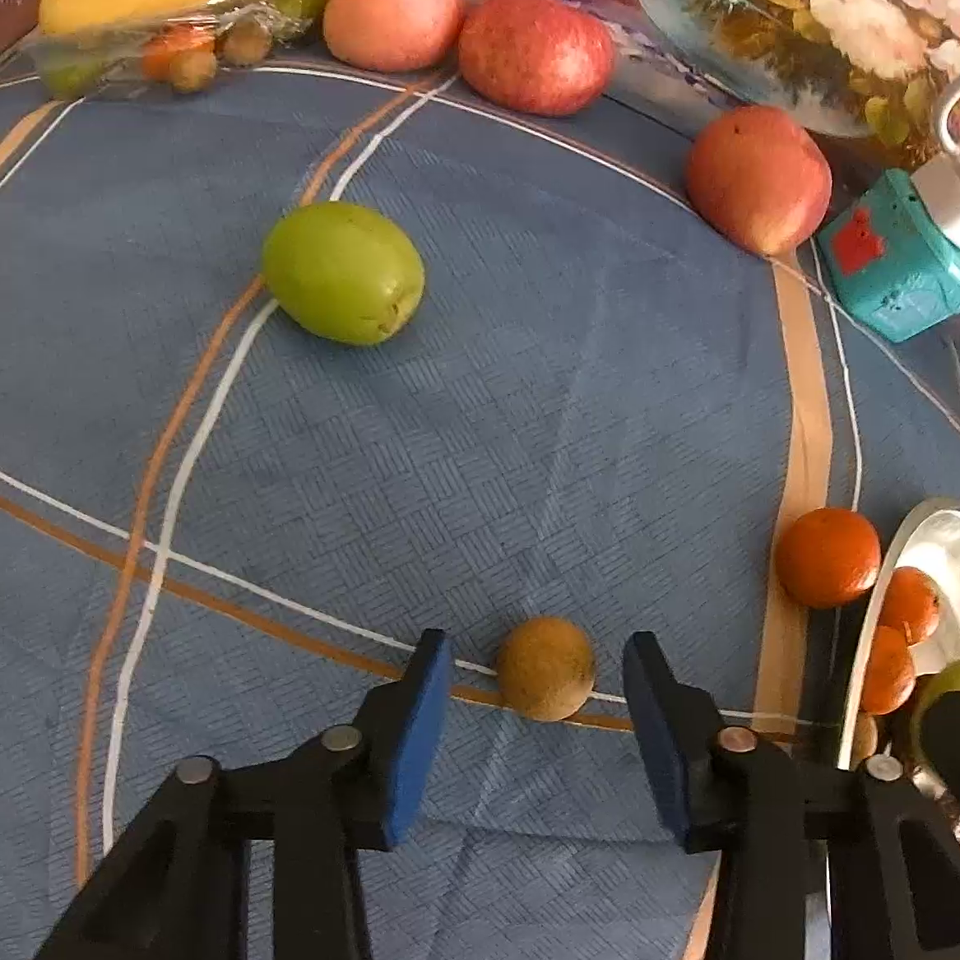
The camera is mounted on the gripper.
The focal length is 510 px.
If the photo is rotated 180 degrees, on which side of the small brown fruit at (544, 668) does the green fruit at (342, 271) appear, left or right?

right

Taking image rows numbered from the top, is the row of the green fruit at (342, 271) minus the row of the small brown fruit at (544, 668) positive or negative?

negative

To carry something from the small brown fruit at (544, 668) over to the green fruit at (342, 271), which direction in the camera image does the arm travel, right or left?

left

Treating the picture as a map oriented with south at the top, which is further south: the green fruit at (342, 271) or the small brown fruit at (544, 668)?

the green fruit

